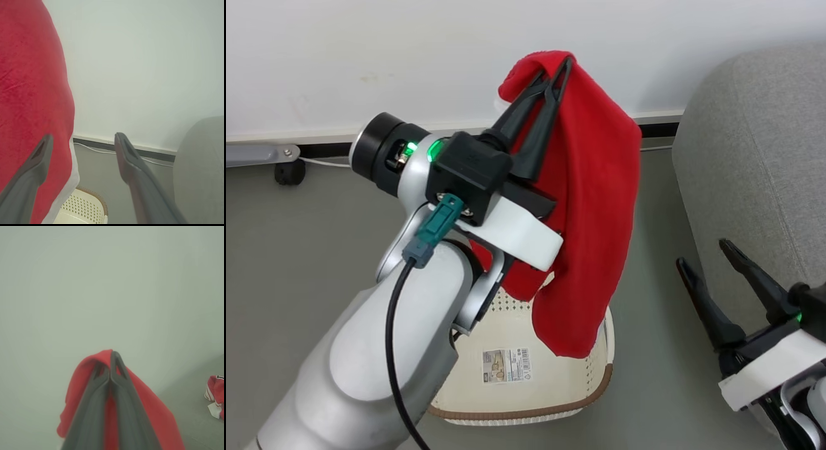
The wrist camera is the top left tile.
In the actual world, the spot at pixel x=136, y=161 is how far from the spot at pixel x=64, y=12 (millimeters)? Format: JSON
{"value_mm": 705}
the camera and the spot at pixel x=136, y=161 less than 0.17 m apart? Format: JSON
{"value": true}
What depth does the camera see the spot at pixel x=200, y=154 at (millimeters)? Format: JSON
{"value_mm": 432}
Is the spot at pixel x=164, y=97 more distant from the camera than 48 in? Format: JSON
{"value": false}
